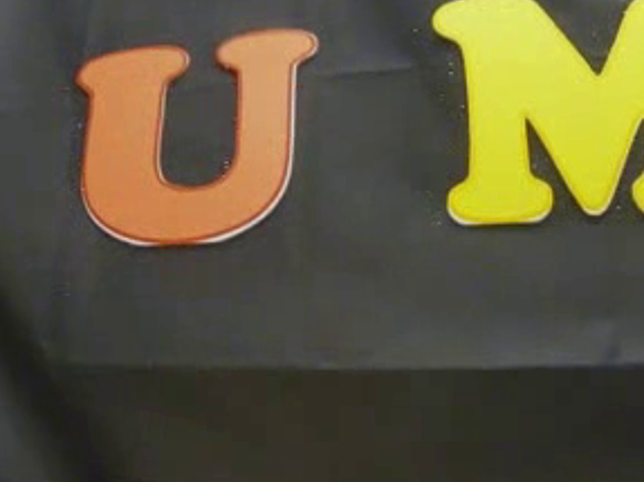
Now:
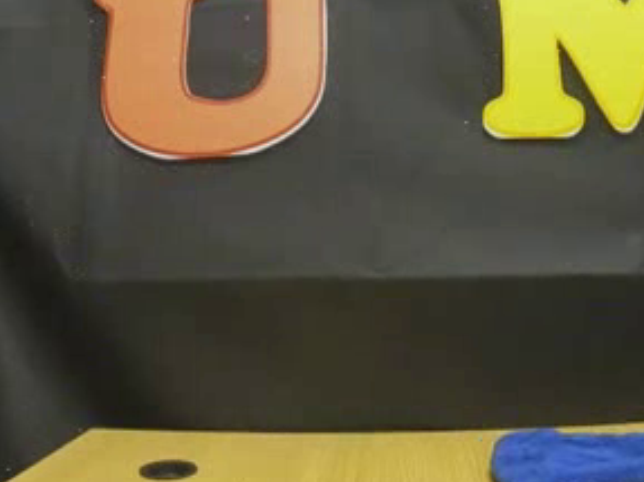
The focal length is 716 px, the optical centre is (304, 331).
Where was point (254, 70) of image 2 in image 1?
[224, 155]
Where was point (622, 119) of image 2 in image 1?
[593, 201]
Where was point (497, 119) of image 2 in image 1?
[461, 205]
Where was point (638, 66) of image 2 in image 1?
[610, 142]
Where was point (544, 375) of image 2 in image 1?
[505, 465]
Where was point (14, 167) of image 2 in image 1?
[1, 246]
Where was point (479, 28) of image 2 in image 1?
[446, 107]
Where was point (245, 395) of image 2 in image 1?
[211, 476]
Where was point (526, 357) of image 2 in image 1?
[487, 447]
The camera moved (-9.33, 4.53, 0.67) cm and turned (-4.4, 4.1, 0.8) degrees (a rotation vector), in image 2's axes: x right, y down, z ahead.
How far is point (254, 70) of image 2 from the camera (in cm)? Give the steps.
In image 1: (224, 155)
Lens distortion: too large to triangulate
Depth ≈ 74.4 cm
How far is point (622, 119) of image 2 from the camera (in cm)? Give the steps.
In image 1: (593, 201)
Lens distortion: too large to triangulate
Depth ≈ 67.9 cm
